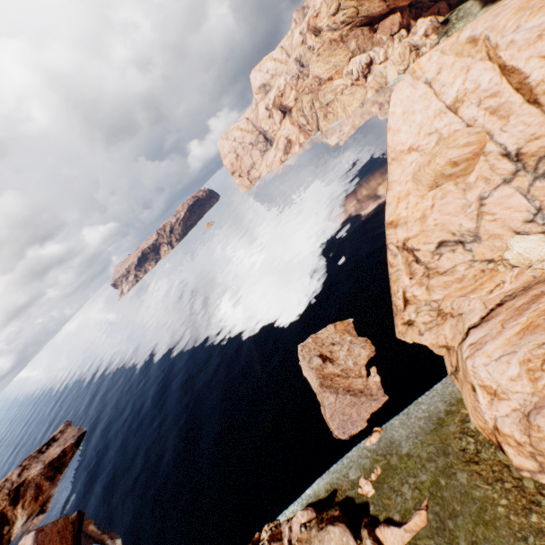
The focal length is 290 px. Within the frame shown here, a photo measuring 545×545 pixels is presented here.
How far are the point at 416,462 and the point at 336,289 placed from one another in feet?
84.2

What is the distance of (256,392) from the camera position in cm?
3975

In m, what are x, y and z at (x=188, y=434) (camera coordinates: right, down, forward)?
(-12.87, 24.73, 43.66)

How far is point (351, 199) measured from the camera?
201ft

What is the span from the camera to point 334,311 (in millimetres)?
40476

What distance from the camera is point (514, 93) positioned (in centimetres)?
1856

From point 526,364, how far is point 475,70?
20.2 metres

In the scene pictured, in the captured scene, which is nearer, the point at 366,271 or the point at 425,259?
the point at 425,259

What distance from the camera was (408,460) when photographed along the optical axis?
21.1 meters

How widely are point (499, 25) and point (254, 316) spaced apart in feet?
155

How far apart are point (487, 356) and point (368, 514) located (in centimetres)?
1390

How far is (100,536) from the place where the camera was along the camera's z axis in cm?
4109

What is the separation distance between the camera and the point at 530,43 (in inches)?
651

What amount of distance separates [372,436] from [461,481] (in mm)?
8150

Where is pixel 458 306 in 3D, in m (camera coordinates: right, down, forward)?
(15.88, 2.93, 24.36)

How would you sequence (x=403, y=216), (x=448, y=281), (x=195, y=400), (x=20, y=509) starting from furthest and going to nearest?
(x=20, y=509), (x=195, y=400), (x=403, y=216), (x=448, y=281)

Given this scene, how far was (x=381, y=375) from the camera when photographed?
2890 centimetres

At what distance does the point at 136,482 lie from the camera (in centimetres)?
4414

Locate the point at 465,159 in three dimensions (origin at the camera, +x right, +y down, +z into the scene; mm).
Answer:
(15404, -9004, 22913)

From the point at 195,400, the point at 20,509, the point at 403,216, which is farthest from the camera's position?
the point at 20,509

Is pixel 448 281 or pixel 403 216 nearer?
pixel 448 281

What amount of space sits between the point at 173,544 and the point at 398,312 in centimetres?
3572

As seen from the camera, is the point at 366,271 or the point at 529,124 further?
the point at 366,271
